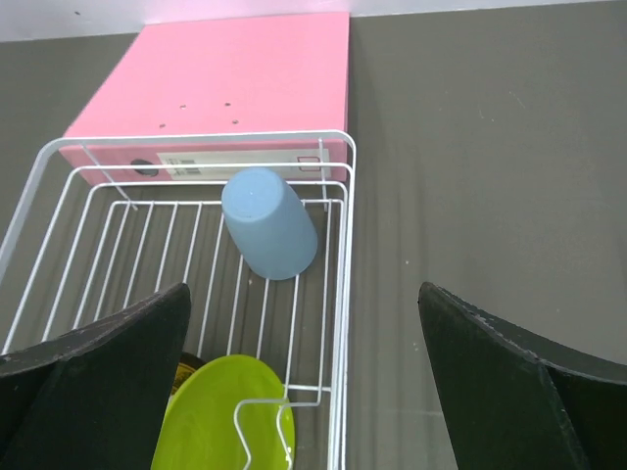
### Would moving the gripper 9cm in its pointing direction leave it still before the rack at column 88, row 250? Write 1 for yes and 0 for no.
1

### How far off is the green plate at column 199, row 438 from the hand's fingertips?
18.7cm

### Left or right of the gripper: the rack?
left

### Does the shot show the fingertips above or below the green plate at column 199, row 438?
above

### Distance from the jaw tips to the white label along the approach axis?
24.6cm

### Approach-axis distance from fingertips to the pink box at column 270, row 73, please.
36.6cm

